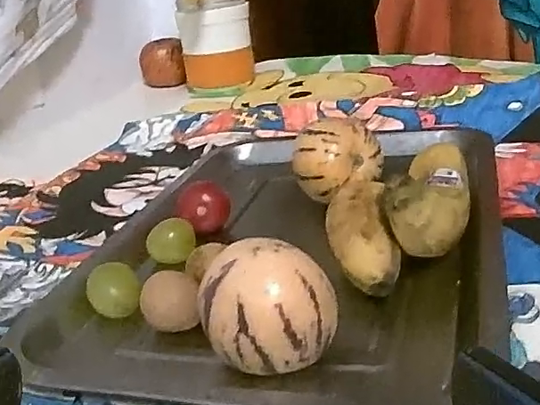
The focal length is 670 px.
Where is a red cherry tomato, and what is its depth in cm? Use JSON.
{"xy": [206, 207], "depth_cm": 36.2}
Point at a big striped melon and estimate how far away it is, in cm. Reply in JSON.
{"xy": [265, 300], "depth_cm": 22.2}
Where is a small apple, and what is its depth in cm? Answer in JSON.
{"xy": [161, 59], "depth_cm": 75.8}
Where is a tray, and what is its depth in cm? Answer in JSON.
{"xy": [384, 372], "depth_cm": 22.9}
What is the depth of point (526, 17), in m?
0.814
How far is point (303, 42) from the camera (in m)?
0.919
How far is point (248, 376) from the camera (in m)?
0.239
